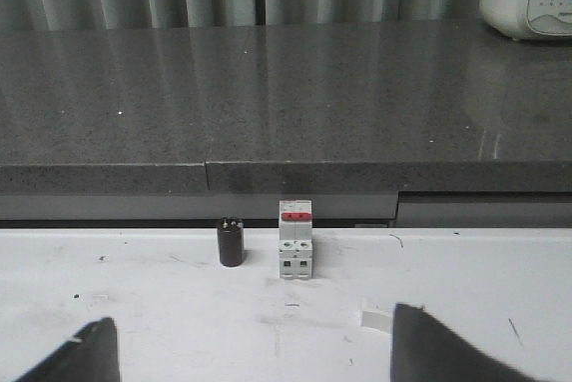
**Distance the end effector must still advance to draw level with the breaker?
a: 18 cm b: 39 cm c: 8 cm d: 4 cm**
b

**Q: lateral offset of the dark cylinder from the end effector's fingertips.
a: right: 3 cm b: left: 3 cm**
b

**can u tell if the breaker is left or right of gripper
a: right b: left**
a

**How far to go forward till I'm level with the dark cylinder?
a: 41 cm b: 19 cm**
a

